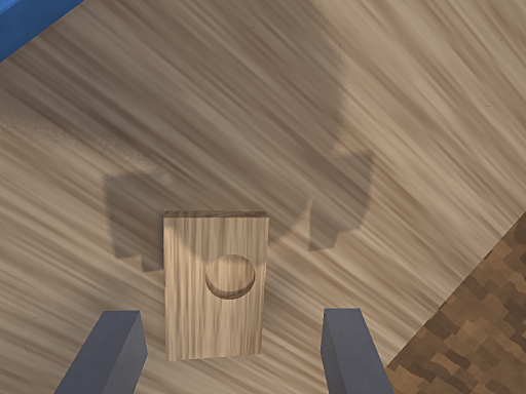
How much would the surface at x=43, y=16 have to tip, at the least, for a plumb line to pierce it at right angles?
90°

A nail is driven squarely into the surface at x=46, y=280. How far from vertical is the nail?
0°

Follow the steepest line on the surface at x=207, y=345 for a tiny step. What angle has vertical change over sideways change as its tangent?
0°

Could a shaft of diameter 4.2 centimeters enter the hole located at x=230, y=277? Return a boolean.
false

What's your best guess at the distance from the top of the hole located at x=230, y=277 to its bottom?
0.5 centimeters

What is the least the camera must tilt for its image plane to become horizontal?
17°

